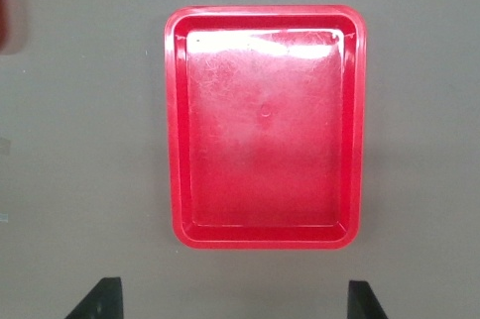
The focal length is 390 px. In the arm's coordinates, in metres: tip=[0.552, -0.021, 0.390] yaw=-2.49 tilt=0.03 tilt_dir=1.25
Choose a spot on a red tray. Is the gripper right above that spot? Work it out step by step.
Red tray: pixel (267, 78)
Going straight down, the gripper lands at: (262, 153)
Gap right in the image ≈ 0.008 m
Gap up in the image ≈ 0.106 m
Image right, in the arm's axes = (cos(yaw), sin(yaw)) = (cos(-2.49), sin(-2.49)) = (-0.795, -0.606)
Image up, in the arm's axes = (-sin(yaw), cos(yaw)) = (0.606, -0.795)
Move = gap right * image right + gap up * image up = 0.008 * (-0.795, -0.606) + 0.106 * (0.606, -0.795) = (0.058, -0.089) m
Goal = tip + move = (0.552, -0.021) + (0.058, -0.089) = (0.610, -0.110) m
Length of the move = sqrt(0.058^2 + (-0.089)^2) = 0.106 m
Lined up (within 0.02 m)? 0.106 >= 0.02, so no
